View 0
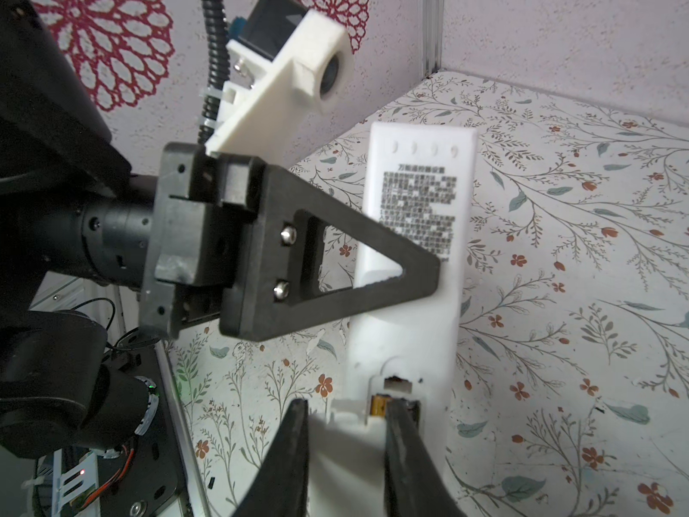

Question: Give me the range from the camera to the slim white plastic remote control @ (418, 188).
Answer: About 12.6 cm.

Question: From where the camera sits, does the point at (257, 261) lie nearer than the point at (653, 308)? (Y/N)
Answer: Y.

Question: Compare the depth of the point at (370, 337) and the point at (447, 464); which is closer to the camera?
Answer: The point at (370, 337).

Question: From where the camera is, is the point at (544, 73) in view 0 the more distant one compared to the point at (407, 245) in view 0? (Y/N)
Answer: Y.

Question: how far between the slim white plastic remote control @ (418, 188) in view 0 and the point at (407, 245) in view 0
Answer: About 2.6 cm.

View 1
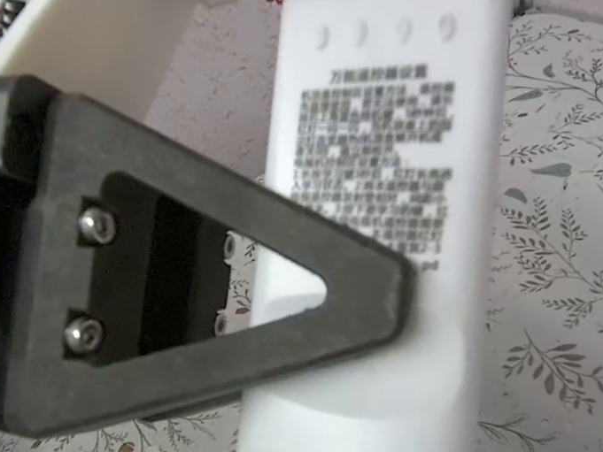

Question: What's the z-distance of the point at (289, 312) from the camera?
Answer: About 12.0 cm.

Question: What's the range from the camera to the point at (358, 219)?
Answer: About 12.0 cm.

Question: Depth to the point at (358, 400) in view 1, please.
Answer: About 11.1 cm.

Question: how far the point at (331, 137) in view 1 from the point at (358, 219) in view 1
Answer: About 1.8 cm.

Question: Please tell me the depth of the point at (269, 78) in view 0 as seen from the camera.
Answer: About 12.7 cm.

